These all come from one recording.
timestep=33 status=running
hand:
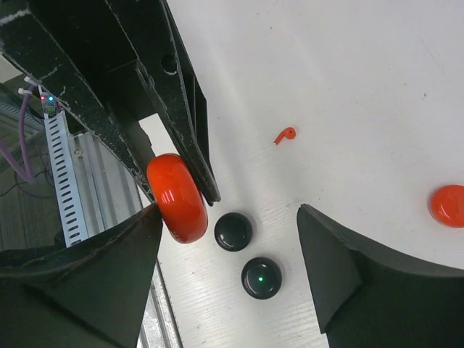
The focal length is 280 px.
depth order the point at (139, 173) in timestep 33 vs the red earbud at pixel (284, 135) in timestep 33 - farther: the red earbud at pixel (284, 135) in timestep 33
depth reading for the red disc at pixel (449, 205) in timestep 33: 315 mm
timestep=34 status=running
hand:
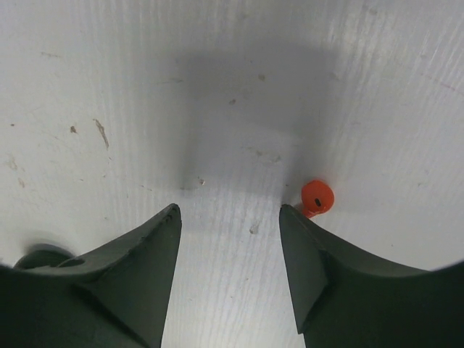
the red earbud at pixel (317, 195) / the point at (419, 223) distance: 59 mm
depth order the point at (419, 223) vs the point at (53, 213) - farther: the point at (53, 213)
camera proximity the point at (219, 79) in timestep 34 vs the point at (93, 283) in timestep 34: the point at (93, 283) in timestep 34
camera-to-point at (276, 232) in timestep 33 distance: 361 mm
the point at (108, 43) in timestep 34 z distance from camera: 121 mm
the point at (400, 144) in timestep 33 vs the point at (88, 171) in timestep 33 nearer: the point at (400, 144) in timestep 33
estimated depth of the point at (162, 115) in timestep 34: 136 mm
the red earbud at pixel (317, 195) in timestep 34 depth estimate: 141 mm
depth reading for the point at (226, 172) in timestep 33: 391 mm
